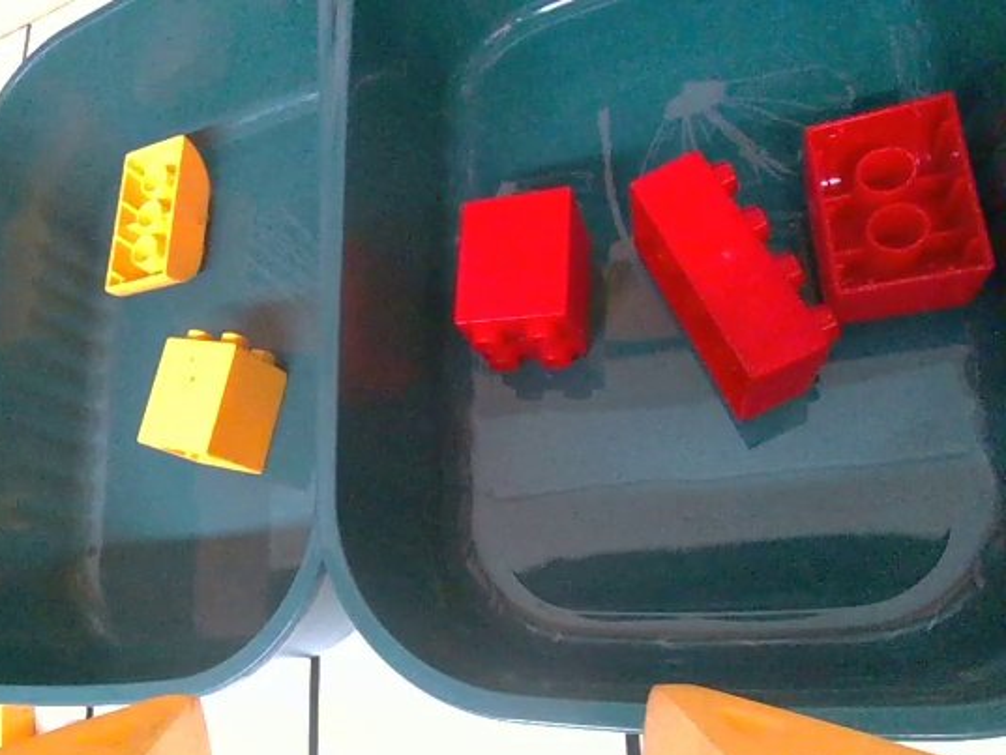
<question>Where, left or right, would the yellow block at (158,242) be in a top-bottom flipped copy of the picture?</question>
<answer>left</answer>
<question>Scanning the photo from its left edge to its right, does the centre come before or after the yellow block at (158,242)?</question>
<answer>after</answer>
